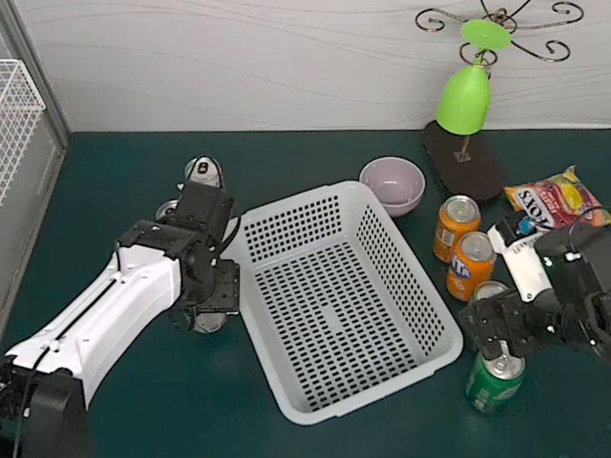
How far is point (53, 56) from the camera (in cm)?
110.9
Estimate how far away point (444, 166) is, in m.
1.17
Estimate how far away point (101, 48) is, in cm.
110.0
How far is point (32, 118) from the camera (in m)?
0.80
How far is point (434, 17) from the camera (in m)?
0.96
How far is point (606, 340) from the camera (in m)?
0.54
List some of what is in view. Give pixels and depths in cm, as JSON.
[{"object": "orange Fanta can", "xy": [456, 214], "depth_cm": 99.3}, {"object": "pink ceramic cup", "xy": [400, 184], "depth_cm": 113.0}, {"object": "black scrolled metal rack", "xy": [493, 30], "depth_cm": 95.1}, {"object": "dark oval stand base", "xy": [462, 165], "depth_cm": 118.6}, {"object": "green plastic goblet", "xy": [460, 109], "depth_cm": 100.6}]
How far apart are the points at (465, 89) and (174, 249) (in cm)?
56.4
